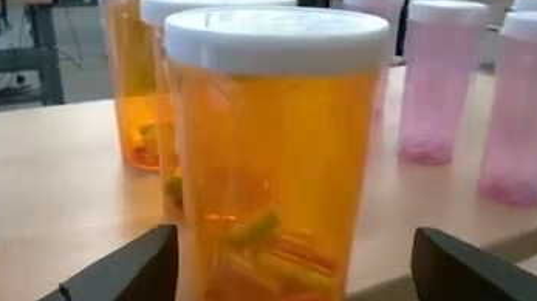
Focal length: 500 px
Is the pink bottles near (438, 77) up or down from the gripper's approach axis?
Up
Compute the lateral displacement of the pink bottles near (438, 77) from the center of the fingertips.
Right 2.3 in
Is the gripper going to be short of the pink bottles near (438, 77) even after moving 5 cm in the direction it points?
Yes
